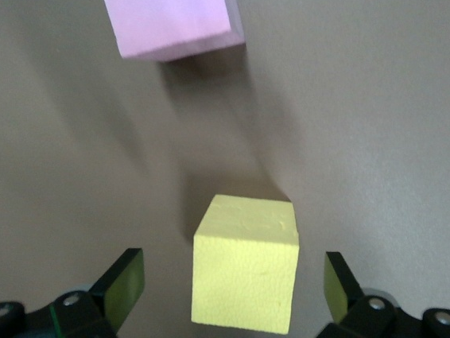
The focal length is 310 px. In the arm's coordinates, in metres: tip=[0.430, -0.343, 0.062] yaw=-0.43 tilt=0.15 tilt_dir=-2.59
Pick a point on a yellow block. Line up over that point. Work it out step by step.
Yellow block: at (245, 262)
Going straight down, the gripper lands at: (236, 258)
Offset right in the image ~ 0.004 m
Offset up in the image ~ -0.002 m
Image right, in the arm's axes = (cos(yaw), sin(yaw)) = (cos(-0.43), sin(-0.43)) = (0.909, -0.417)
Image up, in the arm's axes = (-sin(yaw), cos(yaw)) = (0.417, 0.909)
Move = offset right * image right + offset up * image up = 0.004 * (0.909, -0.417) + (-0.002) * (0.417, 0.909) = (0.003, -0.003) m
New position = tip + move = (0.430, -0.343) + (0.003, -0.003) = (0.433, -0.346) m
Distance to move = sqrt(0.003**2 + (-0.003)**2) = 0.004 m
Lined up before moving (within 0.02 m)? 0.004 < 0.02, so yes
